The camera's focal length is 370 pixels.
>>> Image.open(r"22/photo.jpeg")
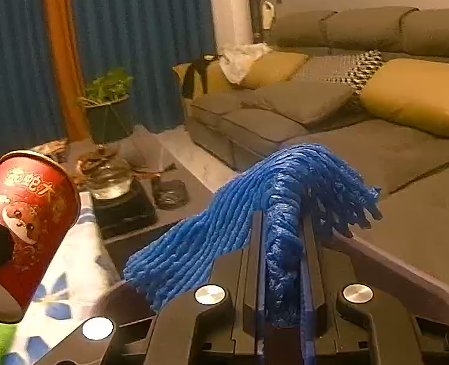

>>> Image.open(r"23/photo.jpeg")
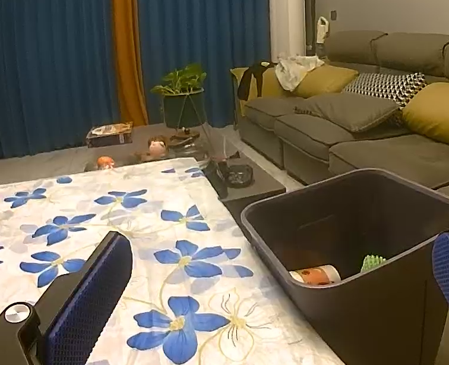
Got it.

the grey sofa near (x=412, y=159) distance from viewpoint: 56.5in
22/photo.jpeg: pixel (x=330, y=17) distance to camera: 86.2in
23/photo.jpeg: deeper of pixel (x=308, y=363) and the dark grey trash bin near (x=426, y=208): The dark grey trash bin near (x=426, y=208)
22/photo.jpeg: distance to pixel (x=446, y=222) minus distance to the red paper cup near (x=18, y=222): 23.9in
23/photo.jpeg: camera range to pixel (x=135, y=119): 137.0in
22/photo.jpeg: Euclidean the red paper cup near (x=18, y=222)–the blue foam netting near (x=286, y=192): 5.2in
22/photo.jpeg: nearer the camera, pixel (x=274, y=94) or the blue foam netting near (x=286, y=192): The blue foam netting near (x=286, y=192)
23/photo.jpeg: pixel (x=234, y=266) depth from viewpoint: 18.2in
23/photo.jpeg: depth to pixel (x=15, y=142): 126.4in
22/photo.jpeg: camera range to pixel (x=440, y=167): 42.6in
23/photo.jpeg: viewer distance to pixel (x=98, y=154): 73.4in
